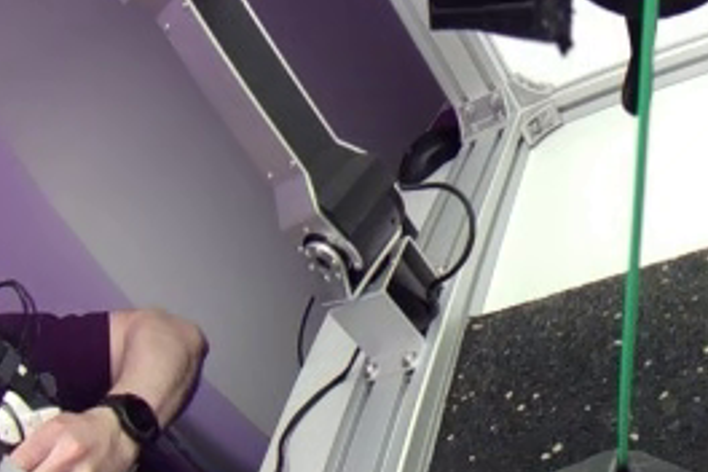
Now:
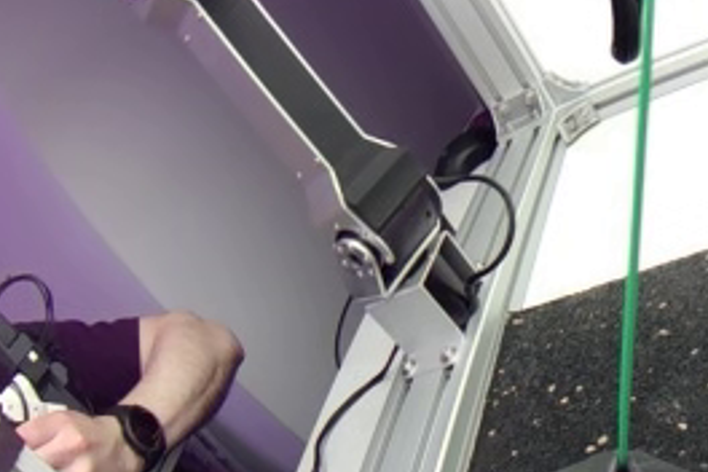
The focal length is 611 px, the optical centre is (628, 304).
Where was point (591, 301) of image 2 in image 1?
[549, 309]
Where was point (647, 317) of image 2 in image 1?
[605, 327]
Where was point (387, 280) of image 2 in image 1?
[353, 284]
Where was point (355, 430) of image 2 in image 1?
[317, 431]
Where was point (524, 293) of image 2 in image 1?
[483, 299]
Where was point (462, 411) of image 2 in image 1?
[422, 415]
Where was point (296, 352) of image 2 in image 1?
[259, 352]
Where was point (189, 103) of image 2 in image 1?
[157, 91]
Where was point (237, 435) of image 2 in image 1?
[200, 428]
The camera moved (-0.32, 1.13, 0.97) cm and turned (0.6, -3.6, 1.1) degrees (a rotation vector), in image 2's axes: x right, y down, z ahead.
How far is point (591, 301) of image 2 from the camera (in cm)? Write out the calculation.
Same point in image 1: (549, 309)
Lens distortion: small
Corrected for the turn = (549, 309) rotated by (-0.6, 3.6, -1.1) degrees = (588, 316)
Disparity in y = 316 - 301 = 15 px
Pixels from centre = 316 - 304 = 12 px
Depth = (focal length × move down - pixels from centre × move ahead) / disparity = (611 × 1.13 - 12 × 0.97) / 15 = (690.43 - 11.64) / 15 = 678.79 / 15 = 45.3 cm
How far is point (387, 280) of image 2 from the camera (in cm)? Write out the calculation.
Same point in image 1: (353, 284)
Lens distortion: too large to triangulate
Depth by eye ≈ 39.1 cm
